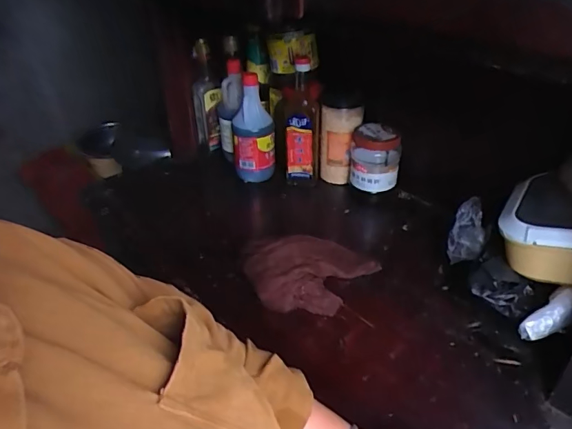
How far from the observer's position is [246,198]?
95.6 centimetres

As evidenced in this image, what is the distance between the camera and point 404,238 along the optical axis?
2.638ft

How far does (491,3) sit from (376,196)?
520 millimetres

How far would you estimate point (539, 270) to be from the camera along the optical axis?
20.98 inches

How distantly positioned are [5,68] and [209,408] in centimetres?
167.3

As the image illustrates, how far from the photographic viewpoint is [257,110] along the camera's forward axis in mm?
918

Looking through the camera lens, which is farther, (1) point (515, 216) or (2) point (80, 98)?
(2) point (80, 98)

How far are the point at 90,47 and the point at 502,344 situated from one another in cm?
144.3

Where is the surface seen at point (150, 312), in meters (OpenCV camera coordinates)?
(-0.092, 0.067, 0.302)

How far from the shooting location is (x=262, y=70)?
1068 millimetres

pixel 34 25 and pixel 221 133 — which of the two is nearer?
pixel 221 133

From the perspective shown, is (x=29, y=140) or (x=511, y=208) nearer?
(x=511, y=208)

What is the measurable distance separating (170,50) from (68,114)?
842 mm

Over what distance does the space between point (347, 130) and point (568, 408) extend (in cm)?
58.5

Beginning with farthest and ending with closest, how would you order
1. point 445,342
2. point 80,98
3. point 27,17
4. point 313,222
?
point 80,98 > point 27,17 > point 313,222 > point 445,342

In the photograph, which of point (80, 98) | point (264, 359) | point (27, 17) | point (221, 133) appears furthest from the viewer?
point (80, 98)

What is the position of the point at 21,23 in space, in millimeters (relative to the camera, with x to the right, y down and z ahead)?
(-836, -603, 1400)

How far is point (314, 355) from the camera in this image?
58.3cm

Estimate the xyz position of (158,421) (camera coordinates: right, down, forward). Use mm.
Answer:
(-65, 106, 226)

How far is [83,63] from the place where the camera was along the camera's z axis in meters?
1.503

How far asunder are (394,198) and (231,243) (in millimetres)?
344

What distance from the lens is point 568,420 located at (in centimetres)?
49.4

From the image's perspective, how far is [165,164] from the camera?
113.9 centimetres
